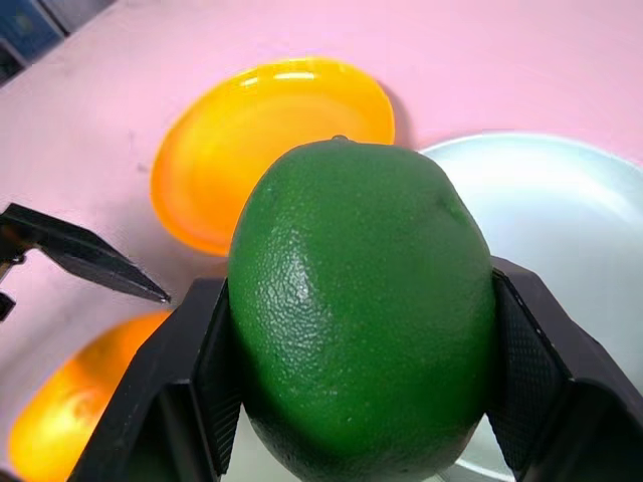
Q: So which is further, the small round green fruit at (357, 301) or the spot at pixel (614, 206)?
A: the spot at pixel (614, 206)
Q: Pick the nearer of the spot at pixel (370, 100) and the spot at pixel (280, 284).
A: the spot at pixel (280, 284)
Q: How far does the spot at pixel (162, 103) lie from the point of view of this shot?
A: 407 mm
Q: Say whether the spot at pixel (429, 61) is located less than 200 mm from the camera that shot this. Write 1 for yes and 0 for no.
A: 0
